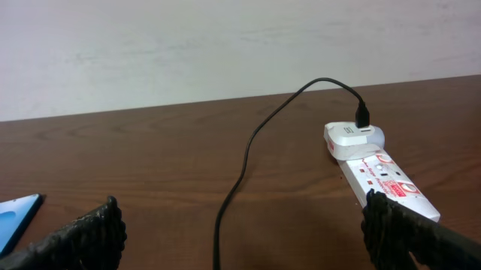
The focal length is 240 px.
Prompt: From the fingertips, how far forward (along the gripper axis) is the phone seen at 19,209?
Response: 20 centimeters

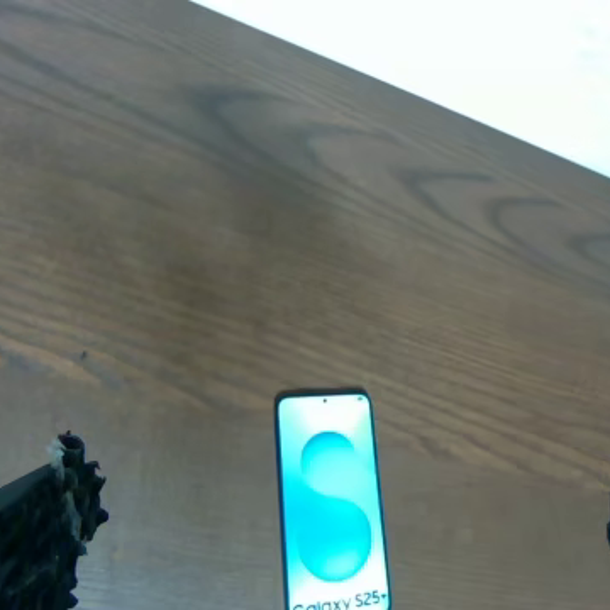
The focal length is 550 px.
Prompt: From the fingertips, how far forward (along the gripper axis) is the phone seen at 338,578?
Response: 19 centimeters

